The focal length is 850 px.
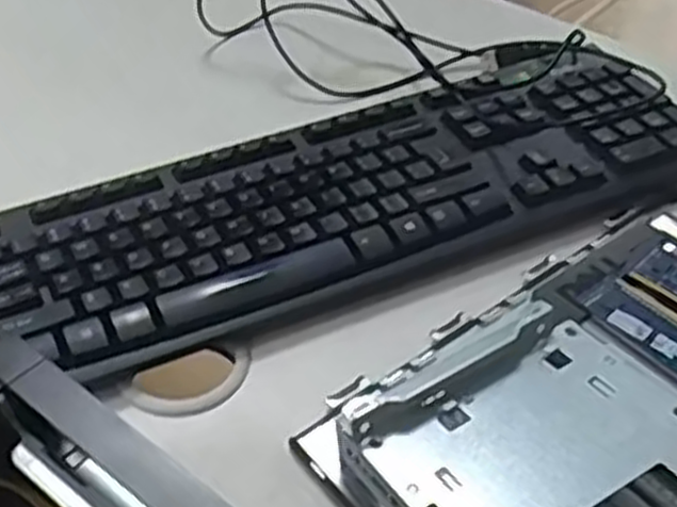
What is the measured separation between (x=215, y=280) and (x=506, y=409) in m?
0.159

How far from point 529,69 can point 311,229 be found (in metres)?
0.230

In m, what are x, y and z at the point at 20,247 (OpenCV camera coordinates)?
(-0.169, -0.003, 0.444)

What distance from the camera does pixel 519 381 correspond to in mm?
370

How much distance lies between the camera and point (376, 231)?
46.0 centimetres

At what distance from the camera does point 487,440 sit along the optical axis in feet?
1.148

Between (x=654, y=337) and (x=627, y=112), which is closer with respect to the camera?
(x=654, y=337)

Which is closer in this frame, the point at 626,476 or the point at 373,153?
the point at 626,476

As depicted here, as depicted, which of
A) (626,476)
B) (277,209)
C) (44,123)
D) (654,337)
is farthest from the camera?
(44,123)

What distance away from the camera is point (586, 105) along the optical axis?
55.1 cm

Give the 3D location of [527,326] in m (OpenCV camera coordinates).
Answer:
(0.083, 0.033, 0.381)

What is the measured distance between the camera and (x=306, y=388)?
16.19 inches

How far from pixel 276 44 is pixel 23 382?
1.242 feet

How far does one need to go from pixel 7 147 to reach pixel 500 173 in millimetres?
325

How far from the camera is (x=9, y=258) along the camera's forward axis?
43.7 centimetres

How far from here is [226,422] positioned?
40.3 cm

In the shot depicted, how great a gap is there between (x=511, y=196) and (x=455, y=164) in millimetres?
38

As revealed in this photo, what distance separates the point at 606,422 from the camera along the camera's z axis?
0.354m

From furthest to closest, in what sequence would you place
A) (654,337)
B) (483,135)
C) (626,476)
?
(483,135)
(654,337)
(626,476)

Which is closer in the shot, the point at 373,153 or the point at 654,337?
the point at 654,337

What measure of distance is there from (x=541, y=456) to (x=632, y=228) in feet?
0.619

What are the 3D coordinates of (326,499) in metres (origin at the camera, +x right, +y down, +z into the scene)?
(-0.005, 0.107, 0.367)

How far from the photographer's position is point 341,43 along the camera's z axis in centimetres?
64.0
